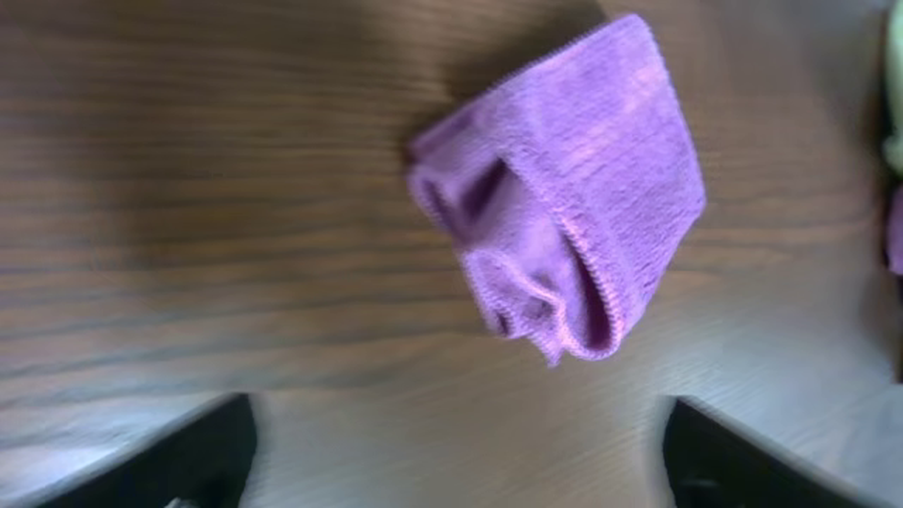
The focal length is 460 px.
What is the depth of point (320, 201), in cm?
19.0
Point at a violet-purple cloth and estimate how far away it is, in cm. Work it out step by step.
Position in the image: (556, 178)
Edge pixels: (512, 78), (644, 307)
Apparent span = sqrt((644 - 512)^2 + (307 - 78)^2) = 264 px
Real span: about 11.3 cm
Distance = focal length * real span / apparent span = 460 * 11.3 / 264 = 19.7 cm
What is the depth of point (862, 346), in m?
0.437
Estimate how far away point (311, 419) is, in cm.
19.0
